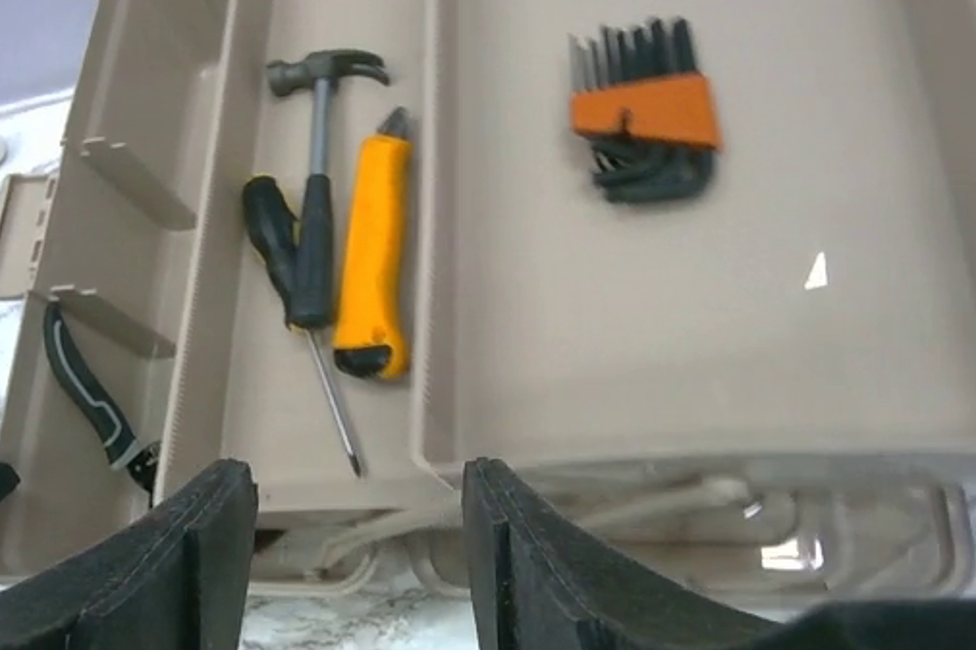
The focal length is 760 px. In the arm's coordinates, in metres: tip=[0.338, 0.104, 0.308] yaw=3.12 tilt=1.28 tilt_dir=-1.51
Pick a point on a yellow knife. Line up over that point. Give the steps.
Yellow knife: pixel (369, 259)
Spot straight below the gripper: (457, 560)
Error right in the picture ≈ -0.041 m
Error up in the picture ≈ 0.139 m
Picture right, in the arm's axes = (cos(yaw), sin(yaw)) = (cos(3.12), sin(3.12)) = (-1.000, 0.022)
Picture up, in the arm's axes = (-sin(yaw), cos(yaw)) = (-0.022, -1.000)
Move = error right × picture right + error up × picture up = -0.041 × (-1.000, 0.022) + 0.139 × (-0.022, -1.000) = (0.038, -0.140) m
Target = tip + move = (0.338, 0.104) + (0.038, -0.140) = (0.376, -0.036) m
Distance to move = √(0.038² + (-0.140)²) = 0.145 m
Lined up before the move (within 0.02 m)? 0.145 ≥ 0.02, so no
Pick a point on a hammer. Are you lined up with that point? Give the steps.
Hammer: pixel (323, 74)
Spot straight below the gripper: (457, 560)
Error right in the picture ≈ -0.069 m
Error up in the picture ≈ 0.259 m
Picture right, in the arm's axes = (cos(yaw), sin(yaw)) = (cos(3.12), sin(3.12)) = (-1.000, 0.022)
Picture up, in the arm's axes = (-sin(yaw), cos(yaw)) = (-0.022, -1.000)
Move = error right × picture right + error up × picture up = -0.069 × (-1.000, 0.022) + 0.259 × (-0.022, -1.000) = (0.063, -0.261) m
Target = tip + move = (0.338, 0.104) + (0.063, -0.261) = (0.401, -0.157) m
Distance to move = √(0.063² + (-0.261)²) = 0.268 m
Lined up (within 0.02 m)? 0.268 ≥ 0.02, so no
